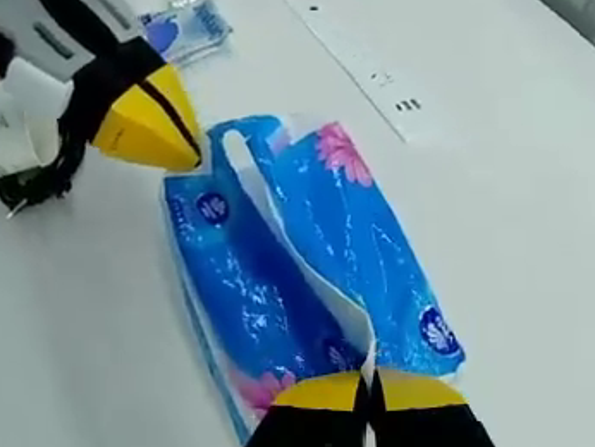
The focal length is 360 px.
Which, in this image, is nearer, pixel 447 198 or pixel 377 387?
pixel 377 387

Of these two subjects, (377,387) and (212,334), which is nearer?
(377,387)

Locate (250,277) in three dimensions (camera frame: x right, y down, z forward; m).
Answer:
(-0.021, 0.023, 0.156)

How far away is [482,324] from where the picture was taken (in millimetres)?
234

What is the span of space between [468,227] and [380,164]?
0.298ft

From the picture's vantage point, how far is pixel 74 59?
12.2 centimetres

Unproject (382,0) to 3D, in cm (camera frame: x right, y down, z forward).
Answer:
(11.3, -32.8, 45.3)

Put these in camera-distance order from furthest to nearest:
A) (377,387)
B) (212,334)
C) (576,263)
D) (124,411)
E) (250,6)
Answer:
(250,6) → (576,263) → (124,411) → (212,334) → (377,387)

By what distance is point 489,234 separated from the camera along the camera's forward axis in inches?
10.67

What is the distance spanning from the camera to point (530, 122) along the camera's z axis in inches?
13.71

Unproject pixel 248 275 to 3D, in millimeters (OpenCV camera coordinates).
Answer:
(-21, 23, 156)

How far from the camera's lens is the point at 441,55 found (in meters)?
0.392

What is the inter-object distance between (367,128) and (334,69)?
0.288 feet

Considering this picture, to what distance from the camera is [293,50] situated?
36.7 centimetres

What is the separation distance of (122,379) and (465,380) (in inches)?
8.99

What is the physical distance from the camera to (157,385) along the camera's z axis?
20.4 centimetres

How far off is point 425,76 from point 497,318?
273 millimetres

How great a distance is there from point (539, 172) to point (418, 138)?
0.137m

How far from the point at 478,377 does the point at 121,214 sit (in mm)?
287

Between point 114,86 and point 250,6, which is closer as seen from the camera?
point 114,86

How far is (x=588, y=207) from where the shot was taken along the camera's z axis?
29.6 cm

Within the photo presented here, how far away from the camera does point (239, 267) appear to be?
0.519 feet

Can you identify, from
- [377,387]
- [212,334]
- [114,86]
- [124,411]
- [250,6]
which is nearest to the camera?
[377,387]
